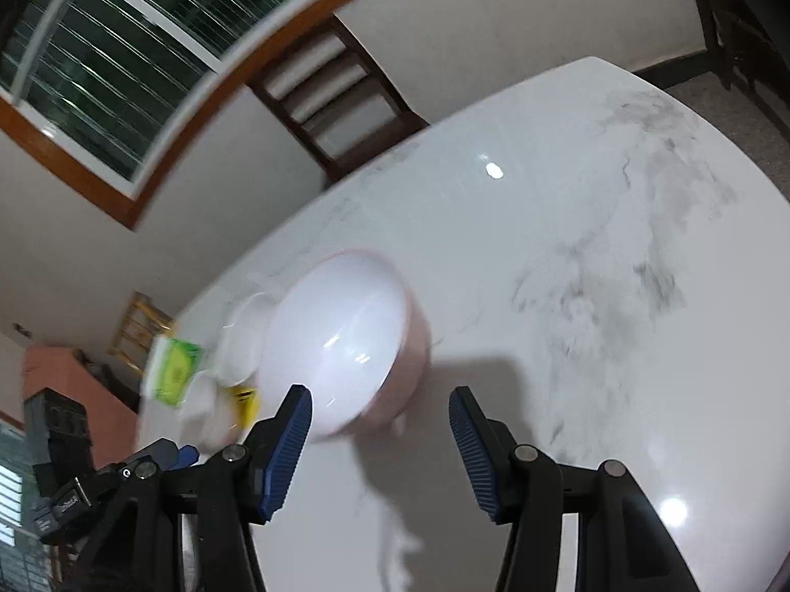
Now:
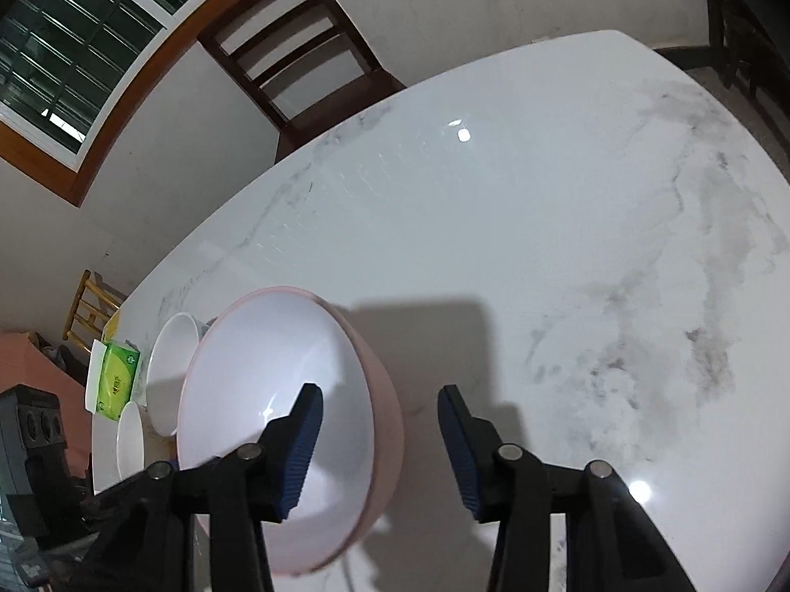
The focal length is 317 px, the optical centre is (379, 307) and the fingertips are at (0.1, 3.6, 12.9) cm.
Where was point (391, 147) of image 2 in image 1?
[419, 172]
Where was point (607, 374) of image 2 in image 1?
[572, 301]
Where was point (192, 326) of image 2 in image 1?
[267, 303]
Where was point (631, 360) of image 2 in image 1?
[590, 290]
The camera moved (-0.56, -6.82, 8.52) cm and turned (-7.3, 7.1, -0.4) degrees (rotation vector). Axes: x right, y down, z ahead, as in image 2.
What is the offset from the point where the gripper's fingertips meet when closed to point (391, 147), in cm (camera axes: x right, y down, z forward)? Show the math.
In image 1: (419, 172)
Lens distortion: too large to triangulate
Estimated depth ≈ 28.6 cm
Right of the camera ≈ 1.2 cm
Down from the camera ≈ -15.9 cm
Offset = (right, down, depth) - fingertips = (1.2, -15.9, 28.6) - (0.1, 3.6, 12.9) = (1.1, -19.5, 15.7) cm
Would the fingertips close on that exact spot? no
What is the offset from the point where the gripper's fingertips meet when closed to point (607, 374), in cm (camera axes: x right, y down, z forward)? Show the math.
In image 1: (572, 301)
Lens distortion: too large to triangulate
Estimated depth ≈ 13.8 cm
Right of the camera ≈ 12.6 cm
Down from the camera ≈ 3.7 cm
Offset = (right, down, depth) - fingertips = (12.6, 3.7, 13.8) - (0.1, 3.6, 12.9) = (12.5, 0.1, 0.9) cm
Would the fingertips close on that exact spot? no
